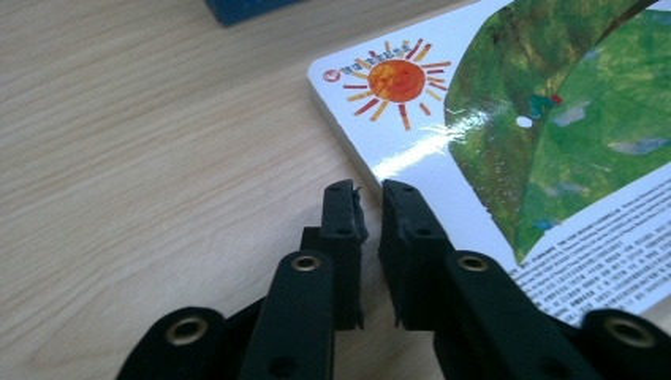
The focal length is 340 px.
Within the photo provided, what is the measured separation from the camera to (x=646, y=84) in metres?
0.128

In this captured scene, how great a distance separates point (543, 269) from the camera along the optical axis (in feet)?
0.299

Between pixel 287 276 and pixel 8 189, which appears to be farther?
pixel 8 189

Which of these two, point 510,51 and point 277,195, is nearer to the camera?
point 277,195

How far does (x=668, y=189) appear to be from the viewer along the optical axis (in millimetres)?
101

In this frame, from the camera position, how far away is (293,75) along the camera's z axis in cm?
15.1

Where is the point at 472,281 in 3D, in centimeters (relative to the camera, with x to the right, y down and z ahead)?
(2.6, 1.7, 6.4)

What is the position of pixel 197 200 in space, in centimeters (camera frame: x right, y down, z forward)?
(-4.9, 0.3, 12.0)

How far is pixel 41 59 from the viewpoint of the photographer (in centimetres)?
15.7

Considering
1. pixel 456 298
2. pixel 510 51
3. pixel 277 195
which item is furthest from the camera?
pixel 510 51

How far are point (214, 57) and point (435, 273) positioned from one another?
13.8 centimetres

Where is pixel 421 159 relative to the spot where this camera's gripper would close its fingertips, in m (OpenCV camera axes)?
(0.018, -0.017, -0.004)

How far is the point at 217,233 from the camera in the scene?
4.48 inches

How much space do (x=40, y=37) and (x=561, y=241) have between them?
23.4 cm

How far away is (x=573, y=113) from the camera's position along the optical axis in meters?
0.120

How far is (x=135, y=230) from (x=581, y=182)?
0.467 ft

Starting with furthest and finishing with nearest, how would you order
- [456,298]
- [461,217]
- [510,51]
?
[510,51]
[461,217]
[456,298]

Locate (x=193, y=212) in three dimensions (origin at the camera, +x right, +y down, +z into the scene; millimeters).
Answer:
(-49, 8, 118)

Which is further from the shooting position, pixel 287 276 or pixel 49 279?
pixel 49 279

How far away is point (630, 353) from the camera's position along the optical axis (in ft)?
0.167

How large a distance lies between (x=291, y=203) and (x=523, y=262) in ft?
0.238

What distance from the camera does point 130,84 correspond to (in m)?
0.148

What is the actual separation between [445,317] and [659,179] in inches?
3.36

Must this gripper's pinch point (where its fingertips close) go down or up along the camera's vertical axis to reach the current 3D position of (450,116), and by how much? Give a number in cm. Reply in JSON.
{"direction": "up", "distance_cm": 3.4}

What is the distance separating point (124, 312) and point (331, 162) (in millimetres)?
81

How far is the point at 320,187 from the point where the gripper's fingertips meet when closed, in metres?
0.019

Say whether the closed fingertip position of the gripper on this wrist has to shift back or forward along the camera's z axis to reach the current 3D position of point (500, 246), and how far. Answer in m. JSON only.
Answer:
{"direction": "back", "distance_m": 0.019}
